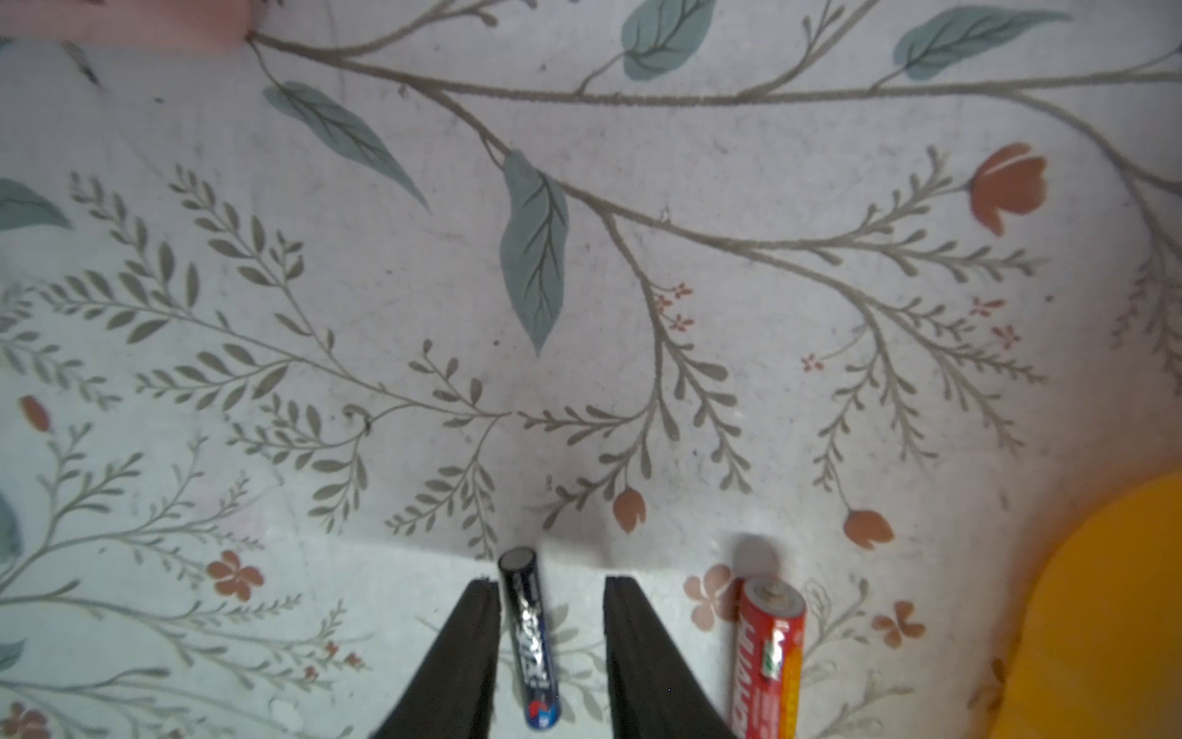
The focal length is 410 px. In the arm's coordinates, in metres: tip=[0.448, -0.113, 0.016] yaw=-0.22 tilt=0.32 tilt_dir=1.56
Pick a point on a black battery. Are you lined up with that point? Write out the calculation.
Black battery: pixel (527, 639)
Where the gripper would land: (566, 567)
Gap right in the picture ≈ -0.005 m
Gap up in the picture ≈ 0.006 m, ignoring height (the point only appears below the landing spot because of the viewpoint)
Picture right, in the arm's axes = (cos(yaw), sin(yaw)) = (cos(-0.22), sin(-0.22)) = (0.976, -0.218)
Picture up, in the arm's axes = (-sin(yaw), cos(yaw)) = (0.218, 0.976)
Move = gap right · picture right + gap up · picture up = -0.005 · (0.976, -0.218) + 0.006 · (0.218, 0.976) = (-0.004, 0.007) m
Goal = tip + move = (0.448, -0.113) + (-0.004, 0.007) = (0.444, -0.106) m
Distance to move = √((-0.004)² + 0.007²) = 0.008 m
Lined up (within 0.02 m)? 0.008 < 0.02, so yes
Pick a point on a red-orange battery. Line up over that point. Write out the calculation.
Red-orange battery: pixel (769, 658)
Where the gripper would land: (566, 567)
Gap right in the picture ≈ 0.047 m
Gap up in the picture ≈ -0.013 m
Picture right, in the arm's axes = (cos(yaw), sin(yaw)) = (cos(-0.22), sin(-0.22)) = (0.976, -0.218)
Picture up, in the arm's axes = (-sin(yaw), cos(yaw)) = (0.218, 0.976)
Move = gap right · picture right + gap up · picture up = 0.047 · (0.976, -0.218) + (-0.013) · (0.218, 0.976) = (0.043, -0.023) m
Goal = tip + move = (0.448, -0.113) + (0.043, -0.023) = (0.491, -0.136) m
Distance to move = √(0.043² + (-0.023)²) = 0.049 m
Lined up already (within 0.02 m)? 0.049 ≥ 0.02, so no
